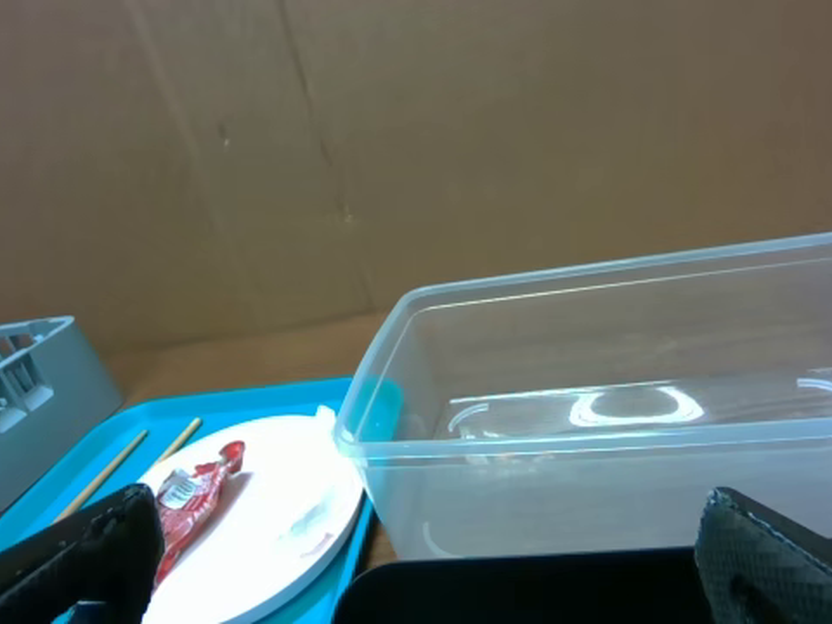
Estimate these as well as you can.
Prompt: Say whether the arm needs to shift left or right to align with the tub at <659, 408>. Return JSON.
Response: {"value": "right"}

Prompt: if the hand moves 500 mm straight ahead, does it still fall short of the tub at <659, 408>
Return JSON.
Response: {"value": false}

